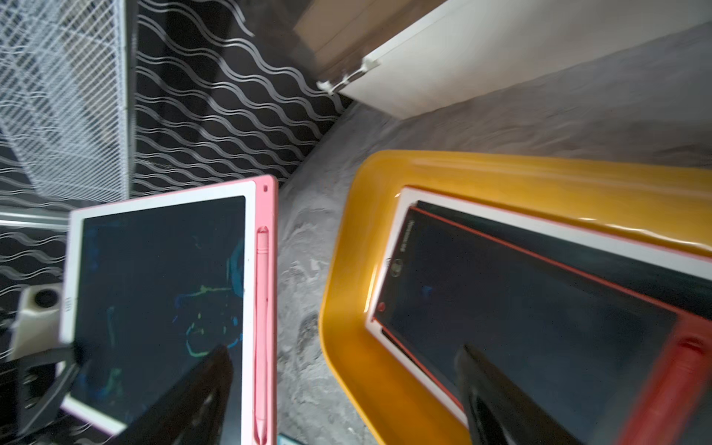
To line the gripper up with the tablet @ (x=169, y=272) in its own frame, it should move 16 centimeters left and 5 centimeters down.
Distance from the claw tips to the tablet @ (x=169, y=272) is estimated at 21 centimeters.
